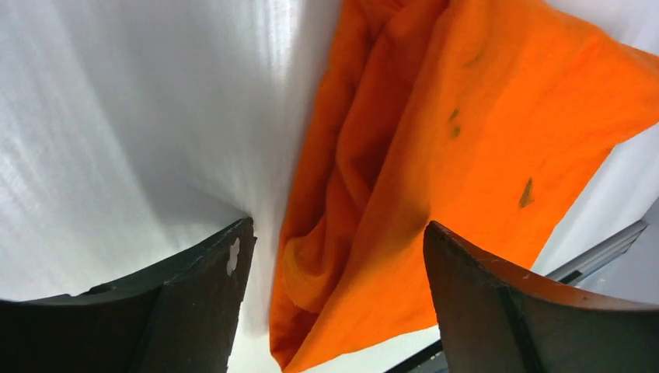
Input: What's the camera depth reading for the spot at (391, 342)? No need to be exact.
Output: 0.32 metres
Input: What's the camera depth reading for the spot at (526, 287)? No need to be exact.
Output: 0.08 metres
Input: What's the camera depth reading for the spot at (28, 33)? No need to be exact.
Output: 0.08 metres
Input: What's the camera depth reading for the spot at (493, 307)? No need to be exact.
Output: 0.08 metres
